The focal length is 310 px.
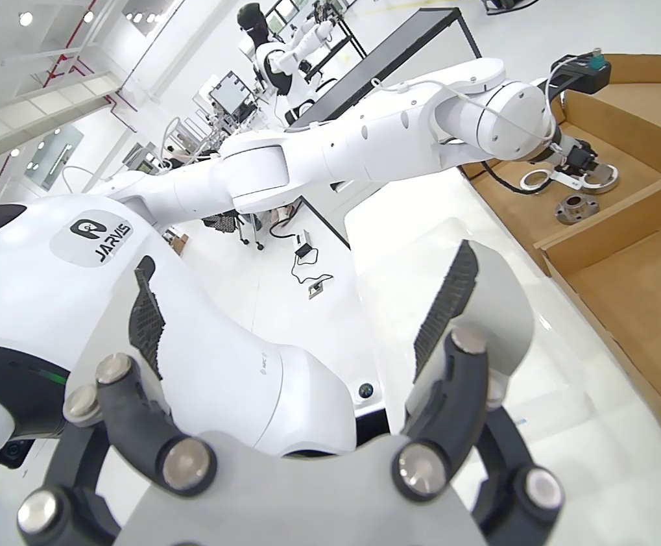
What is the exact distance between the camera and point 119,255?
0.327 meters

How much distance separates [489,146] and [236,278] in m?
3.118

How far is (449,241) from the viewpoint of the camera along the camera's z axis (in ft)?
1.967

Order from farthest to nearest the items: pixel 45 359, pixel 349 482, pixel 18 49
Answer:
pixel 18 49 → pixel 45 359 → pixel 349 482

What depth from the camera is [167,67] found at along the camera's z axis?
477.5 cm

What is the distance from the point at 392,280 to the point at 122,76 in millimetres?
6731

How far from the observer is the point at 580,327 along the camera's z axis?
38.6cm

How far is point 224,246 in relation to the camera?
3.914 meters

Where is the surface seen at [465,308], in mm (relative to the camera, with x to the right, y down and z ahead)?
(34, 9, 83)

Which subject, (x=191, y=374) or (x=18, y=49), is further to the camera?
(x=18, y=49)

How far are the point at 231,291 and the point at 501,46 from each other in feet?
10.822

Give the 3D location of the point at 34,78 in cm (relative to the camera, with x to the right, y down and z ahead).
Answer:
(-471.4, -307.9, 418.5)

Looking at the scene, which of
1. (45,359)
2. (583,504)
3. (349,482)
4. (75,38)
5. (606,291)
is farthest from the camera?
(75,38)

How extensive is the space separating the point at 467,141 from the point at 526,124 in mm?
61

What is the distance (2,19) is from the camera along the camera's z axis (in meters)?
3.001

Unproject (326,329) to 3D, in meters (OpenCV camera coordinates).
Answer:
(-0.047, 0.347, 1.916)

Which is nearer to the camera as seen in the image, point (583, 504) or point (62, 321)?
point (62, 321)

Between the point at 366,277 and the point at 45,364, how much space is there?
55.4cm

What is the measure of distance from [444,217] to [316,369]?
400mm

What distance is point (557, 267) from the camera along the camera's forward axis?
0.415m

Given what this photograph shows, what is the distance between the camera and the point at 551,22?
2201mm

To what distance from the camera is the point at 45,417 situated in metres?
0.280
